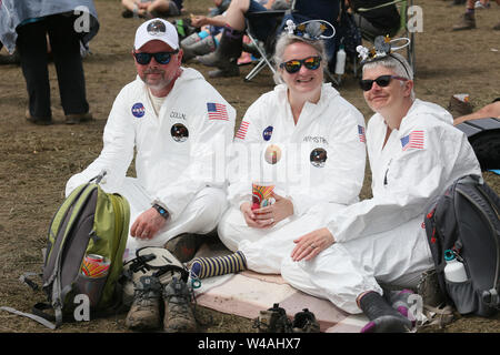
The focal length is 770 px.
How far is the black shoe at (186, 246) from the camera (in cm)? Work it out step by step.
Edges: (202, 234), (179, 261)
Actual size parallel to the image plane ≈ 20.2 cm
Size in the image = sqrt((202 - 179)^2 + (261 - 234)^2) = 35 px
Distance from the camera = focal length * actual size / size in the image = 770 * 20.2 / 35 = 444.4 cm
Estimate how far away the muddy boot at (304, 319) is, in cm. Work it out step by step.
Edges: (292, 324), (319, 325)
Actual size parallel to the image plane ≈ 12.7 cm
Size in the image = sqrt((319 - 292)^2 + (325 - 324)^2) = 27 px
Distance from the camera = focal length * actual size / size in the image = 770 * 12.7 / 27 = 362.2 cm
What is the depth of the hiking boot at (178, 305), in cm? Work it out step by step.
Edges: (176, 278), (177, 332)
Actual size parallel to the image plane ≈ 25.7 cm
Size in the image = sqrt((177 - 176)^2 + (332 - 278)^2) = 54 px
Distance from the camera = focal length * actual size / size in the image = 770 * 25.7 / 54 = 366.5 cm
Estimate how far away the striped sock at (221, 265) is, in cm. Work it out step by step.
Edges: (189, 270), (245, 260)
Actual size parallel to the image plane ≈ 31.6 cm
Size in the image = sqrt((245 - 189)^2 + (270 - 260)^2) = 57 px
Distance from the camera = focal length * actual size / size in the image = 770 * 31.6 / 57 = 426.9 cm
